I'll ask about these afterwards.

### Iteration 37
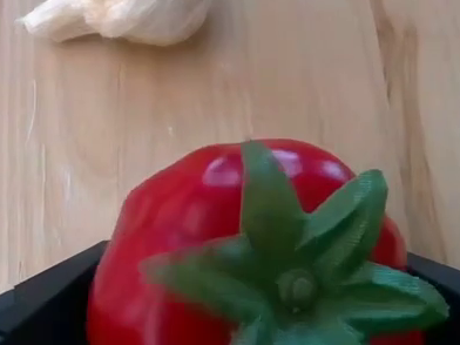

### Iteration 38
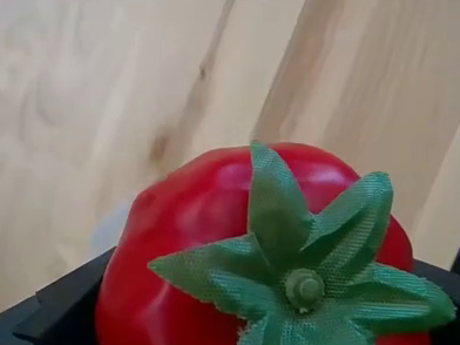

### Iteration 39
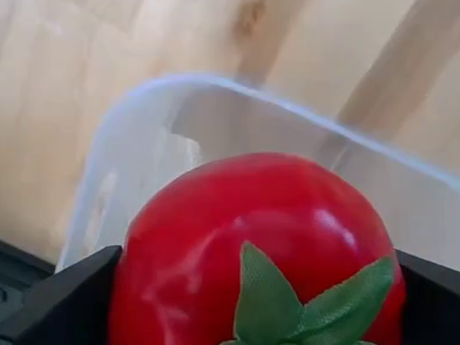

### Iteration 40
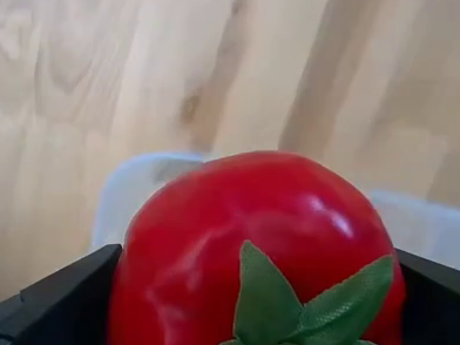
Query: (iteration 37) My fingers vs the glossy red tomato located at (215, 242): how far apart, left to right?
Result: 0.8 centimetres to the left
